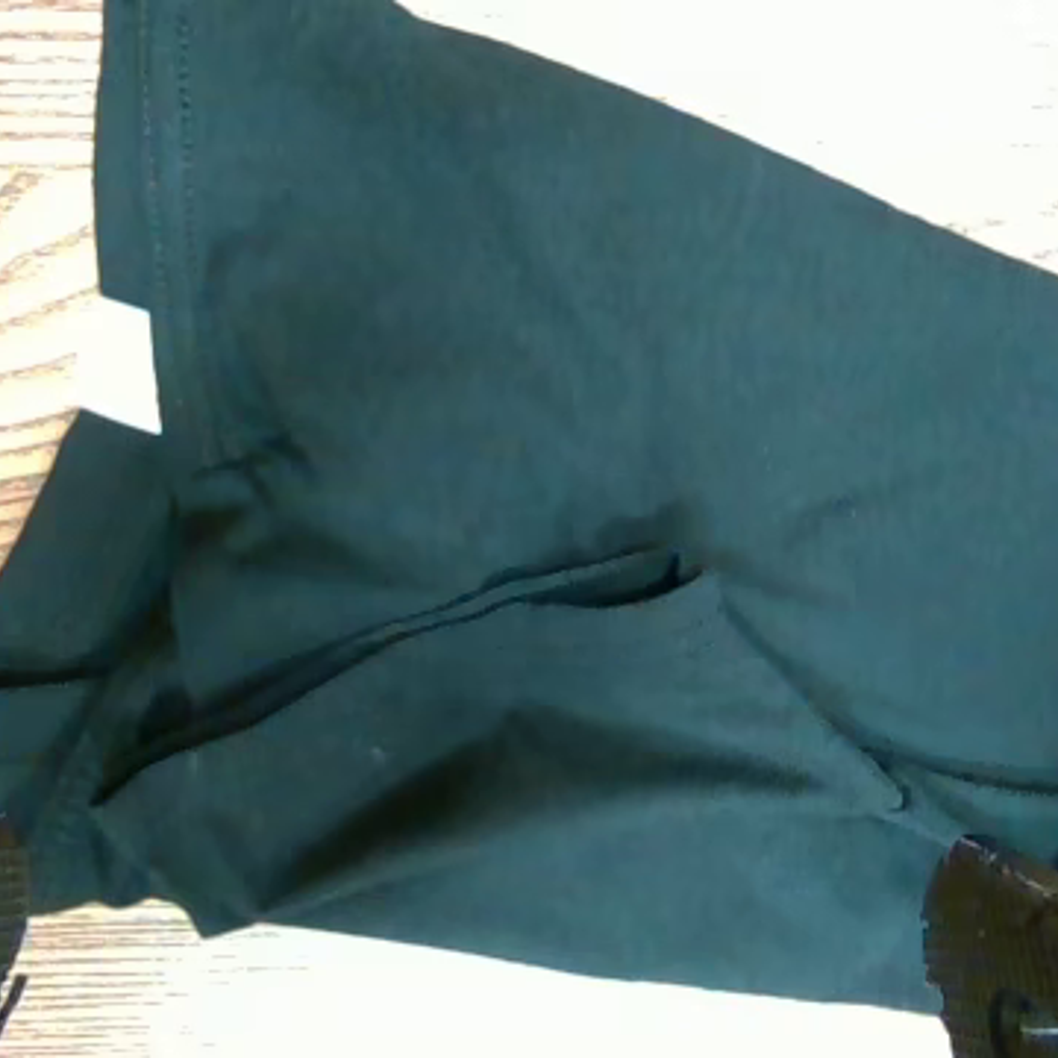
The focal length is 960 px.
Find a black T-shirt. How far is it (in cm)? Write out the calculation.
Position in the image: (692, 553)
Opposite edges: (663, 978), (756, 149)
Apparent size = √((756 - 663)² + (978 - 149)²) = 834 px
Actual size ≈ 21.8 cm
Distance = focal length · actual size / apparent size = 960 · 21.8 / 834 = 25.1 cm
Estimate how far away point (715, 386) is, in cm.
23.2
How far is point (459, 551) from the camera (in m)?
0.236
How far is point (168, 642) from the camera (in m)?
0.238
